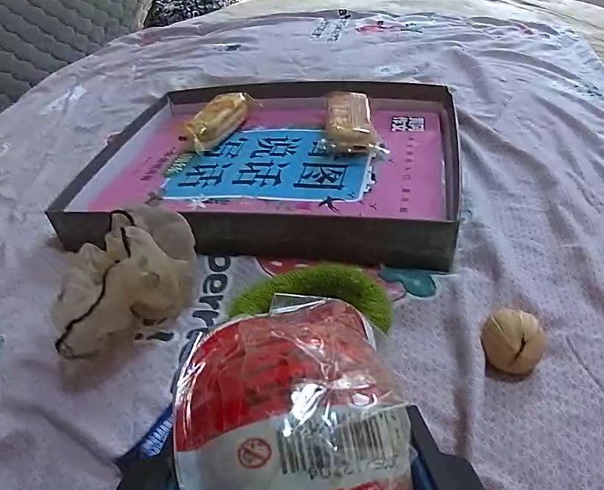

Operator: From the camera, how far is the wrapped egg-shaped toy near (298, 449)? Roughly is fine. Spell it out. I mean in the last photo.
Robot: Seven centimetres
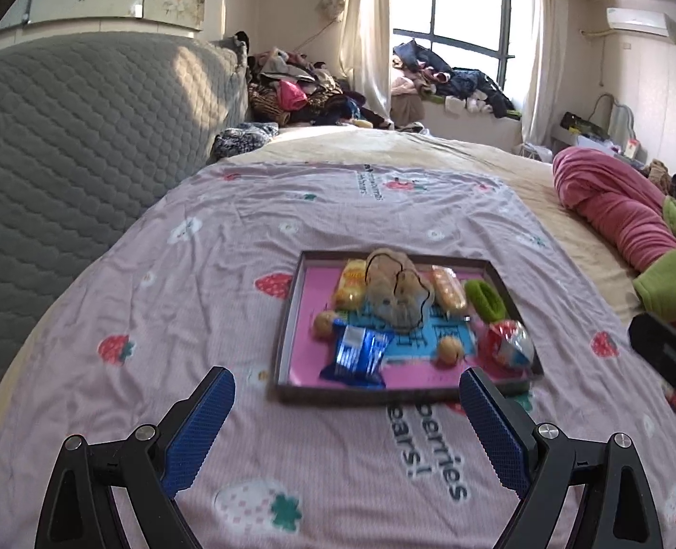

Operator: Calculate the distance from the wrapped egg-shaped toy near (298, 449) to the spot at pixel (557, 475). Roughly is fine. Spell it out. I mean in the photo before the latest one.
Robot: Fourteen centimetres
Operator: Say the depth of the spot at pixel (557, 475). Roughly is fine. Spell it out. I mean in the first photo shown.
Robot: Fourteen centimetres
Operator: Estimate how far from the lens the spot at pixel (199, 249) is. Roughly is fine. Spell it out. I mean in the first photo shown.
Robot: Thirty centimetres
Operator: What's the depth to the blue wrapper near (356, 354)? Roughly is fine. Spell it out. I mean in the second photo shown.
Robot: Thirty centimetres
